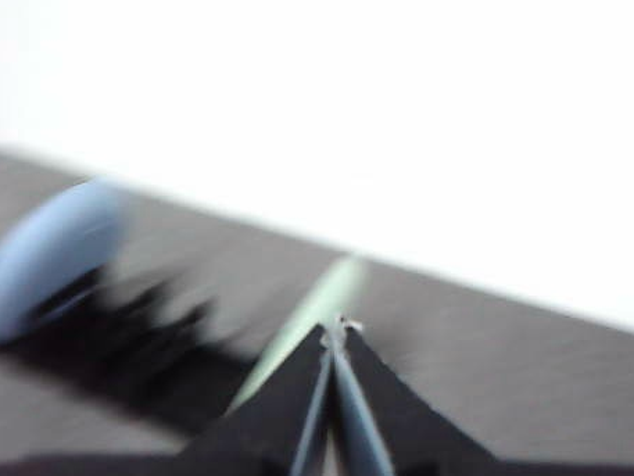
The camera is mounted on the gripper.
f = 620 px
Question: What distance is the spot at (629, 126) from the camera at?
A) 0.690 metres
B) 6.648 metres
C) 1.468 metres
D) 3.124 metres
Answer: A

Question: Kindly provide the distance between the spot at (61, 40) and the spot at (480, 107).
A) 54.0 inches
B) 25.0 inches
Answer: B

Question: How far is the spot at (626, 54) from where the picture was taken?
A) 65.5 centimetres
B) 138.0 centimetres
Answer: A

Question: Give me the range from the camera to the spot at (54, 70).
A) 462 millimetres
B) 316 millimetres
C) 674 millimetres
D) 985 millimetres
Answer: D

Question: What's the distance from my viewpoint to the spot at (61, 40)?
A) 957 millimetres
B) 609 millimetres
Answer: A

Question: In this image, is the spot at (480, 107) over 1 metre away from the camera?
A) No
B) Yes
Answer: A

